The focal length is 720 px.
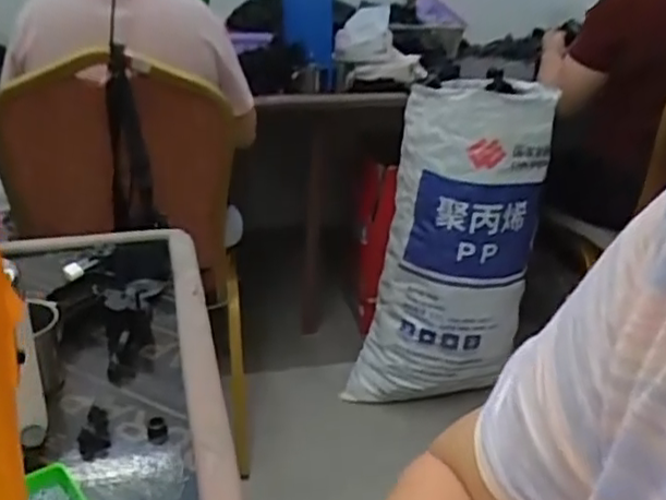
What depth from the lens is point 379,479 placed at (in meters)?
1.829

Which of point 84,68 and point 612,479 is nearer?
point 612,479

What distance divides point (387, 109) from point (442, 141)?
1.165ft

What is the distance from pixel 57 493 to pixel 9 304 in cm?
28.9

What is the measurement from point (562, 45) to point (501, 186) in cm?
64.7

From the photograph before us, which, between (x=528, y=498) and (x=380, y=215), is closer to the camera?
(x=528, y=498)

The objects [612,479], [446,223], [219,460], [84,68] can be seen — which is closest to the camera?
[612,479]

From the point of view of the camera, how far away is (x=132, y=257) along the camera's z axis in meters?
0.859

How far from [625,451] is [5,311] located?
0.212 meters

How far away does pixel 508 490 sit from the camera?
0.316 metres

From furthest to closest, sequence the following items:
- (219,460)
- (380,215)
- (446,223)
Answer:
1. (380,215)
2. (446,223)
3. (219,460)

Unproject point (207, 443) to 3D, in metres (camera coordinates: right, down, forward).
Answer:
(-0.096, 0.148, 0.547)

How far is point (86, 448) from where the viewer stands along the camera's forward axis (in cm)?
55.5

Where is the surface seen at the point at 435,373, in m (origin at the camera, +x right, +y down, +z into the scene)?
(0.266, 0.323, 1.900)

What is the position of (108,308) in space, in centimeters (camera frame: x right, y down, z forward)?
(-22.3, 5.8, 70.5)

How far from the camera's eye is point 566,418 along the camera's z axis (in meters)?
0.287

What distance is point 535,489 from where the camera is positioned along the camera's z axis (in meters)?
0.300

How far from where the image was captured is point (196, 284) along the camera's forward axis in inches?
31.89

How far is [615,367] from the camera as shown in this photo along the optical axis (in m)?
0.259

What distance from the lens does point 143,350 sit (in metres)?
0.693

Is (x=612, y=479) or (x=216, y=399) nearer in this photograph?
(x=612, y=479)

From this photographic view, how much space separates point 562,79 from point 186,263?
4.141 ft

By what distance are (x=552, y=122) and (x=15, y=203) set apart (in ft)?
3.901
